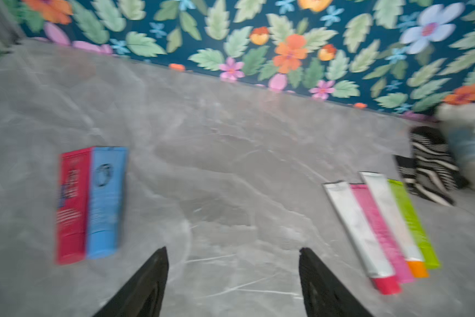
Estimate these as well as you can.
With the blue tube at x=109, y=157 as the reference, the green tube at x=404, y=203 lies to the right in the picture.
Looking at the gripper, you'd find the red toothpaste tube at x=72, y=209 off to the left in this shot.
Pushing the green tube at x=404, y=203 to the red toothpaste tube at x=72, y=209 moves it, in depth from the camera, closer
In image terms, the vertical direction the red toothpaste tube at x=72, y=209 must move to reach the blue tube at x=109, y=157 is up.
